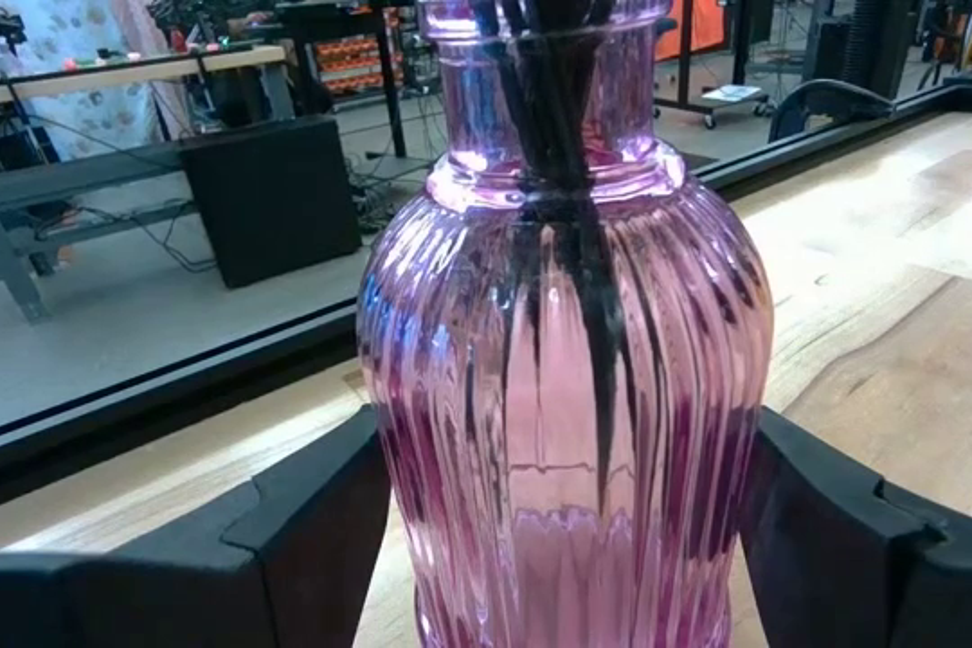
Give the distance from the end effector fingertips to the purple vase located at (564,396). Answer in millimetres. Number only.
36

